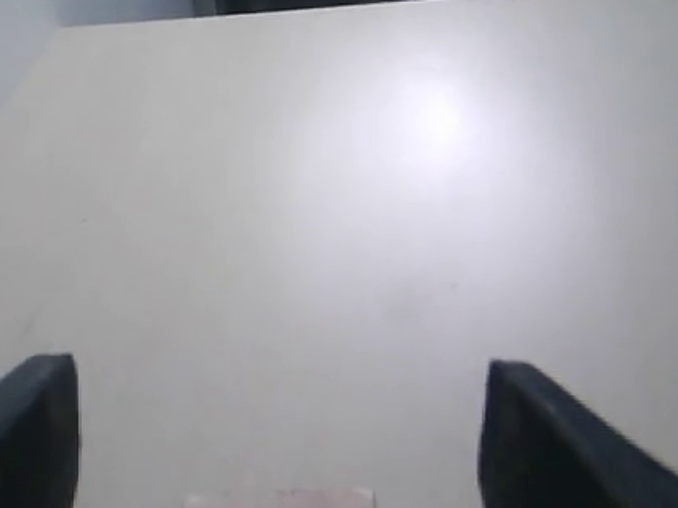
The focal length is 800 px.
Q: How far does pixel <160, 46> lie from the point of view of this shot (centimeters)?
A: approximately 84.6 cm
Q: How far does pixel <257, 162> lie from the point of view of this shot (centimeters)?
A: approximately 66.1 cm
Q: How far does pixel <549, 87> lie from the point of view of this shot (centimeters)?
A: approximately 69.9 cm
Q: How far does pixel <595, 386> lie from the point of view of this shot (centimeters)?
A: approximately 46.3 cm
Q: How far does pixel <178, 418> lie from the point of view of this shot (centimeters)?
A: approximately 47.2 cm
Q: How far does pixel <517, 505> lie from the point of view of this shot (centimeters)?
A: approximately 10.9 cm
